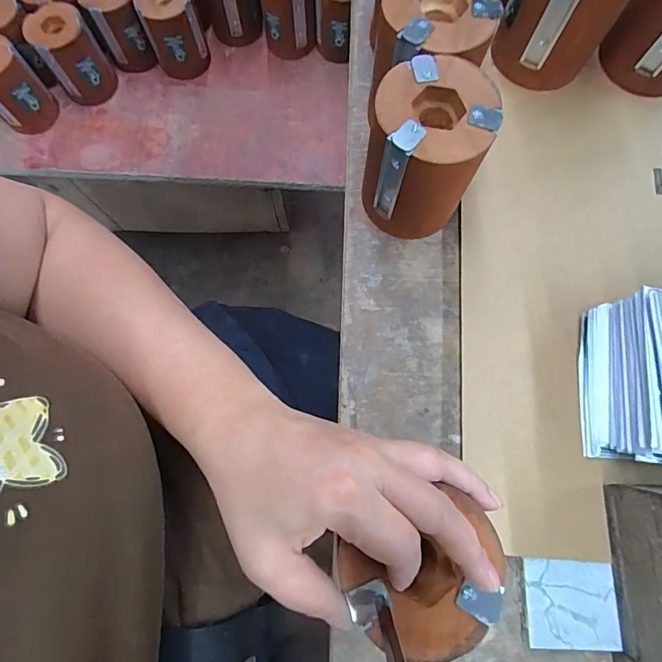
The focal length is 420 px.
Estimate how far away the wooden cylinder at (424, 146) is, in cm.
30.6
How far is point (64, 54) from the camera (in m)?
0.575
